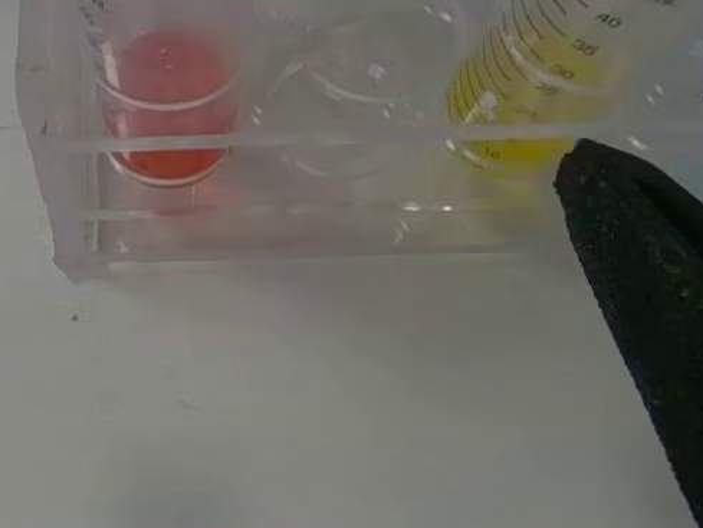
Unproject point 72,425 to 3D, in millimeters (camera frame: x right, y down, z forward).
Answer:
(-63, 37, 205)

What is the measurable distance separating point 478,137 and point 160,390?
0.092m

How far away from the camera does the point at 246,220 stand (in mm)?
231

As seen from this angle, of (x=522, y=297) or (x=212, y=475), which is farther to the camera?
(x=522, y=297)

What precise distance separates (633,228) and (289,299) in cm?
12.4

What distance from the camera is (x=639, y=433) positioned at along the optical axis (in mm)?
231

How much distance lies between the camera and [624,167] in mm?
119

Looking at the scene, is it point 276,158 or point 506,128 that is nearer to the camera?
point 506,128

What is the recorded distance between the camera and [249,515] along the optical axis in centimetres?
20.6

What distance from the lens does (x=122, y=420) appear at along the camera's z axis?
208 mm

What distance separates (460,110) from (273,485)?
0.309ft

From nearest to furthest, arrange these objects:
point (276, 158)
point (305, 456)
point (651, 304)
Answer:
point (651, 304) < point (305, 456) < point (276, 158)

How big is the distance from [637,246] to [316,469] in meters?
0.119

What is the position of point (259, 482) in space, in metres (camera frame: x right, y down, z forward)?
(-0.021, 0.048, 0.209)

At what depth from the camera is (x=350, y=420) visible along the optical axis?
0.219 m

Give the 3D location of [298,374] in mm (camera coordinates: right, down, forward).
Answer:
(-13, 26, 220)

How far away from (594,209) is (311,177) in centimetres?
12.4

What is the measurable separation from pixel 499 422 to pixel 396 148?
0.070 meters

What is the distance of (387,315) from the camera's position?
0.755 ft

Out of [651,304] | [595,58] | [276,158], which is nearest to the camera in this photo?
[651,304]

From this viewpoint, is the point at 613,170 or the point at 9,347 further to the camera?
the point at 9,347

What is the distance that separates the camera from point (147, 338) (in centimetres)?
21.6

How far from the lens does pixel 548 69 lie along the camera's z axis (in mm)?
195
